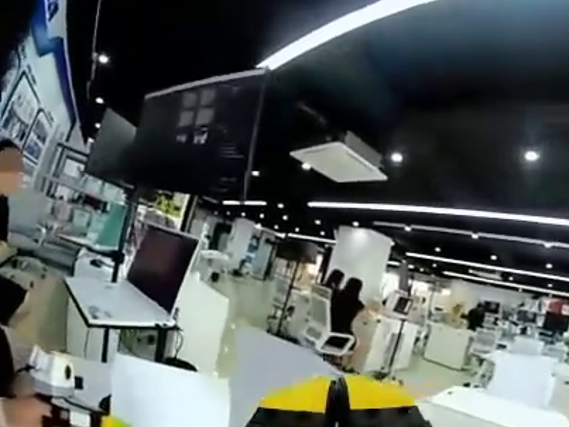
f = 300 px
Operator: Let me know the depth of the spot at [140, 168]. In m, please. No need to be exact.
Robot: 1.00 m
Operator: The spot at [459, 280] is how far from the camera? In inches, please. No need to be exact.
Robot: 203 in
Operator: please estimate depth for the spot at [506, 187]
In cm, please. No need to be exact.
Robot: 303 cm
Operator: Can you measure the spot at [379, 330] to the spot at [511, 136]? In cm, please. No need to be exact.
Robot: 274 cm
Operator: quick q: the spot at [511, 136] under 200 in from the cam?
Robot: yes
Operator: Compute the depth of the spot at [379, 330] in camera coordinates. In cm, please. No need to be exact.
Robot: 332 cm
